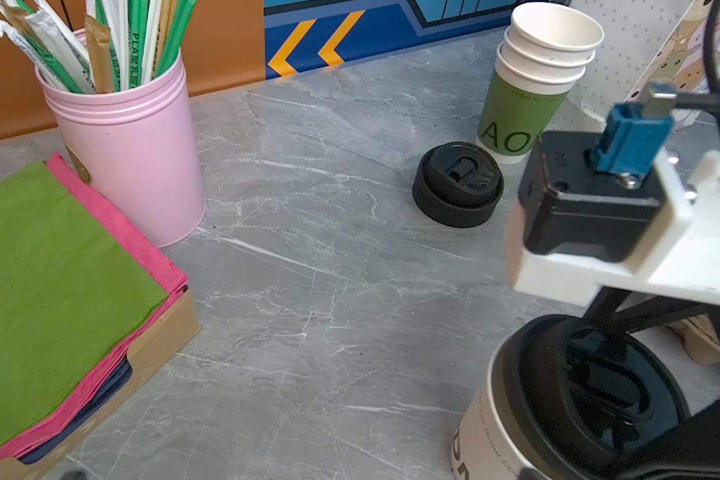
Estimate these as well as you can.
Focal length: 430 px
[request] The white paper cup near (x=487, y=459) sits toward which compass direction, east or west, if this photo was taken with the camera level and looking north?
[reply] east
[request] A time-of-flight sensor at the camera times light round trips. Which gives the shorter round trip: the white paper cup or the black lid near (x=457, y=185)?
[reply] the white paper cup
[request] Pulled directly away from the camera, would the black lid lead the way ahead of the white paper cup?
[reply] yes
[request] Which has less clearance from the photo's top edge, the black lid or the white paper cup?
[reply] the black lid
